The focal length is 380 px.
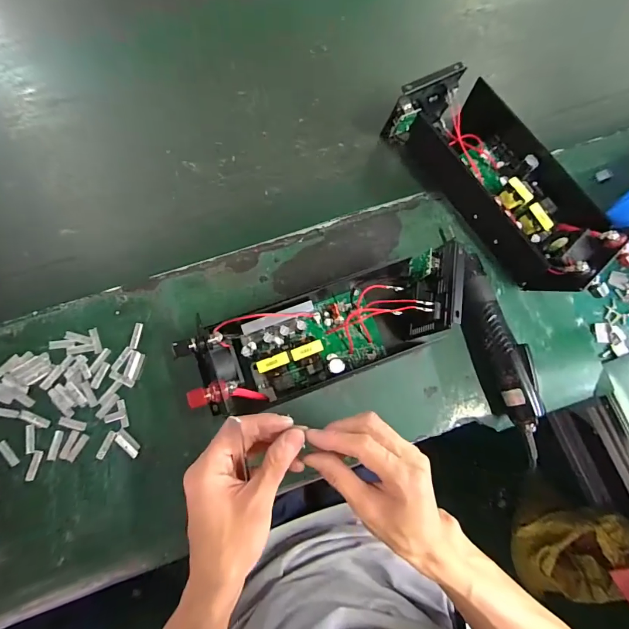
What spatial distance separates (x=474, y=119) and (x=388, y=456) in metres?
0.451

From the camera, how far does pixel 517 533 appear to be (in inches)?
37.63

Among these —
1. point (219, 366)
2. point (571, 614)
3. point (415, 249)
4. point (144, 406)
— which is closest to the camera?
point (219, 366)

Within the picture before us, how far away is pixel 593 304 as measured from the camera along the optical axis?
0.473 m

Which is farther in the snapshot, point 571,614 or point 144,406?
point 571,614

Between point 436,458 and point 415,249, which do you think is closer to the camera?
point 415,249

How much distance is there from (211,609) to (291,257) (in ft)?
1.155

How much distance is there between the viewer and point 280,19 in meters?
1.076

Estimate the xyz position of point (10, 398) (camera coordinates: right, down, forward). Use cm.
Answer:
(-33.8, 9.4, 42.6)

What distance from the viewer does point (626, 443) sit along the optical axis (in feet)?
1.454

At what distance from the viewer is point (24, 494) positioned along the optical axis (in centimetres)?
39.9

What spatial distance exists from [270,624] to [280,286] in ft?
1.181

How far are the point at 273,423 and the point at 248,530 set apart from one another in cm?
7.6

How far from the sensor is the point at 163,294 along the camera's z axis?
0.459m

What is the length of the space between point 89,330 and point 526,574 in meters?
1.104

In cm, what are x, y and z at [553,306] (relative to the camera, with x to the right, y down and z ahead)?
(29.3, -1.0, 47.0)

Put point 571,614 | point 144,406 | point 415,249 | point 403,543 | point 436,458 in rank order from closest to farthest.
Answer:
point 403,543 < point 144,406 < point 415,249 < point 571,614 < point 436,458

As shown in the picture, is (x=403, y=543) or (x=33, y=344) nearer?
(x=403, y=543)

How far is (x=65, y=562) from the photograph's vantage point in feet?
1.277

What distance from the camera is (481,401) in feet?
1.446

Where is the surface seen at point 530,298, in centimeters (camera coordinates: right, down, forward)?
(26.6, -1.9, 47.1)

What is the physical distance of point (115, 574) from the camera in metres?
0.396

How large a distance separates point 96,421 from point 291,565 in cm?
27.8
